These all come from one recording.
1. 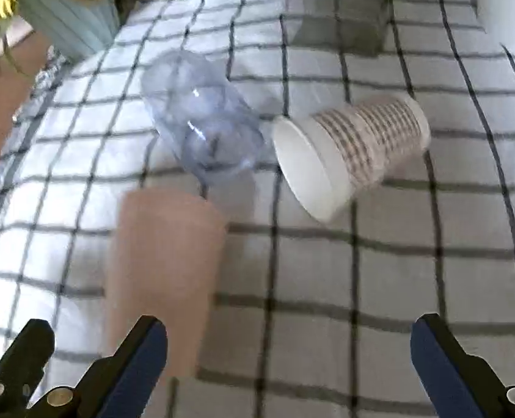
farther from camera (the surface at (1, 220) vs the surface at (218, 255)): surface at (1, 220)
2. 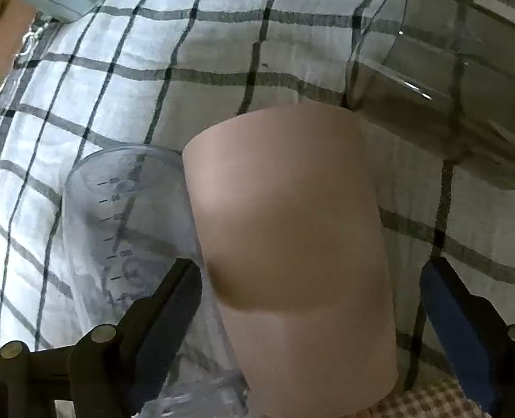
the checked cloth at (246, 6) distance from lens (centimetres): 21
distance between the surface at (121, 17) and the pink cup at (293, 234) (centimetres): 26
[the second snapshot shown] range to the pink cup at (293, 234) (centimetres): 11
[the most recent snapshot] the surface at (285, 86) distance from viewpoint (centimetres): 19
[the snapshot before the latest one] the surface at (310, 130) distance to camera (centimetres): 22
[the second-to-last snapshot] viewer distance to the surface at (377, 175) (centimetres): 22
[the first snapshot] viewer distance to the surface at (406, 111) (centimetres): 24
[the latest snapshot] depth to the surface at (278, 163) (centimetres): 11
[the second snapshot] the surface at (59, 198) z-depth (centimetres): 24
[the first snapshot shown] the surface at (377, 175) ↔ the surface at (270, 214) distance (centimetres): 8
